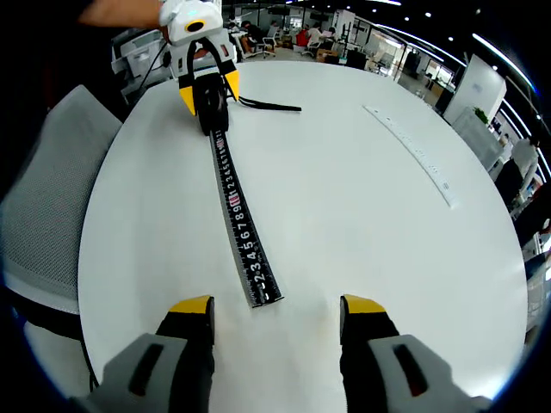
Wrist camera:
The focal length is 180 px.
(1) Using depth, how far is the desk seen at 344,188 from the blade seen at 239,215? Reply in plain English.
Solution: The distance from the desk seen at 344,188 to the blade seen at 239,215 is 127 millimeters.
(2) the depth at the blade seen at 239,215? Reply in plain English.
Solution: The blade seen at 239,215 sits 164 millimeters from the camera.
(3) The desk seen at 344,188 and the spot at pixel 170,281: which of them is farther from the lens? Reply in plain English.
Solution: Between the desk seen at 344,188 and the spot at pixel 170,281, the object deeper in the scene is the desk seen at 344,188.
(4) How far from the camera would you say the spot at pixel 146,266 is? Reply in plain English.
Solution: The camera depth at the spot at pixel 146,266 is 143 millimeters.
